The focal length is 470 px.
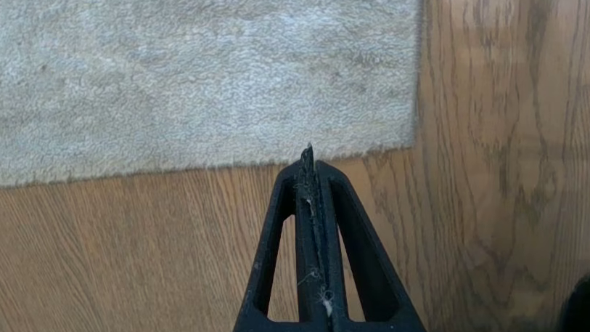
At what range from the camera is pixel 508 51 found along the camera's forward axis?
0.440 meters

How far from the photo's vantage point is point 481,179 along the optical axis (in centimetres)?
48.2

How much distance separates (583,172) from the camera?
0.481m

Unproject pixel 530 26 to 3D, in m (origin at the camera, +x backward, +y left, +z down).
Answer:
(-0.433, -0.206, -0.122)

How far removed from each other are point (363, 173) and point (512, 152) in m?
0.146

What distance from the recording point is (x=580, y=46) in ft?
1.442

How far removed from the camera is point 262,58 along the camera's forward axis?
0.423 m

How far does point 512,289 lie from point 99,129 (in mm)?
473

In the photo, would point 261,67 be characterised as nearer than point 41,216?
Yes

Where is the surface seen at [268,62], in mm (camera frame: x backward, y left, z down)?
(-423, 24, -91)

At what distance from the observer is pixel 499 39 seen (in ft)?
1.434

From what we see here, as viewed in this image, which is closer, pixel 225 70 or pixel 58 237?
pixel 225 70

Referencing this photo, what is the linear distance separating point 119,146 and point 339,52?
0.226 m

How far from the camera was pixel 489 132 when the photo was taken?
0.466 meters

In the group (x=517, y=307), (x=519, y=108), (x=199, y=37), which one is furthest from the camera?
(x=517, y=307)

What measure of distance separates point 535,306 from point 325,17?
39.9 centimetres

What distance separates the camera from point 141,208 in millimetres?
484

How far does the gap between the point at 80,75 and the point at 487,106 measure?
38.2 cm

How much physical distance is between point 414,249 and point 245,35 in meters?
0.282

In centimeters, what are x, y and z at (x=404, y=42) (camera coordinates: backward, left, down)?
(-42.3, -9.4, -10.6)

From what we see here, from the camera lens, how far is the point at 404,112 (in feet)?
1.451

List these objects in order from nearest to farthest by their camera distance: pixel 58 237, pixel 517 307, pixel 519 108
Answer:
pixel 519 108
pixel 58 237
pixel 517 307

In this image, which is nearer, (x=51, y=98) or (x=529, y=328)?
(x=51, y=98)
